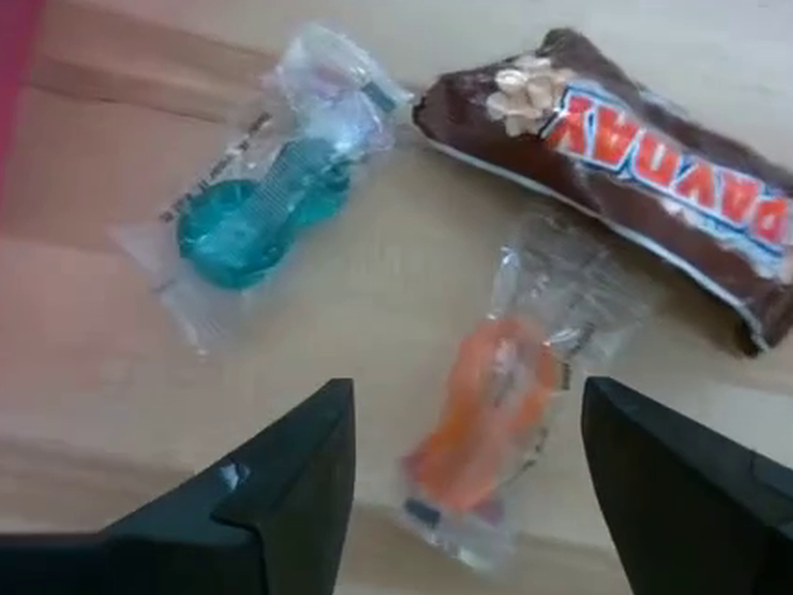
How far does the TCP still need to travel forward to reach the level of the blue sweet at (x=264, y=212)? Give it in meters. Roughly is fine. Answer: Looks like 0.04 meters.
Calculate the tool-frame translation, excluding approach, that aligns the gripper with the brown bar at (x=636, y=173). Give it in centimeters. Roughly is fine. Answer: The alignment correction needed for the brown bar at (x=636, y=173) in the end effector's frame is 3 centimeters to the right and 4 centimeters up.
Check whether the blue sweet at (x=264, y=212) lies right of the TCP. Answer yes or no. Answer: no
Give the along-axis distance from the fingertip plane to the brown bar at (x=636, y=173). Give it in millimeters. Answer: Approximately 31 millimeters.
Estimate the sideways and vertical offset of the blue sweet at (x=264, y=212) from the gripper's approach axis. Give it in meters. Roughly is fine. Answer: The in-plane displacement from the gripper axis to the blue sweet at (x=264, y=212) amounts to 0.05 meters to the left and 0.03 meters up.
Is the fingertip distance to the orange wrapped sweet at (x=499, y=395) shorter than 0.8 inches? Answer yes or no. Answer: no
